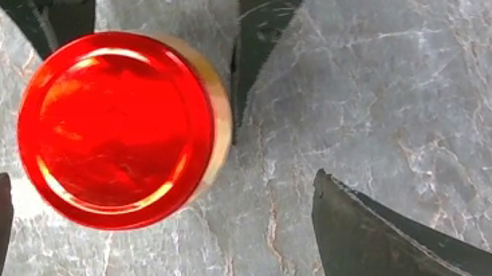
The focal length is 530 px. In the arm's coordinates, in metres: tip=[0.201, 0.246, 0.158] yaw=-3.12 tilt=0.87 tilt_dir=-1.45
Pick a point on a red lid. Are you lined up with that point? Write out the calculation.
Red lid: pixel (115, 130)
Going straight down, the gripper lands at: (167, 189)
Error right in the picture ≈ -0.017 m
Error up in the picture ≈ 0.018 m
Picture right, in the arm's axes = (cos(yaw), sin(yaw)) = (cos(-3.12), sin(-3.12)) = (-1.000, -0.022)
Picture up, in the arm's axes = (-sin(yaw), cos(yaw)) = (0.022, -1.000)
Move = error right × picture right + error up × picture up = -0.017 × (-1.000, -0.022) + 0.018 × (0.022, -1.000) = (0.017, -0.018) m
Goal = tip + move = (0.201, 0.246) + (0.017, -0.018) = (0.218, 0.228) m
Distance to move = √(0.017² + (-0.018)²) = 0.025 m
Lined up (within 0.02 m)? 0.025 ≥ 0.02, so no
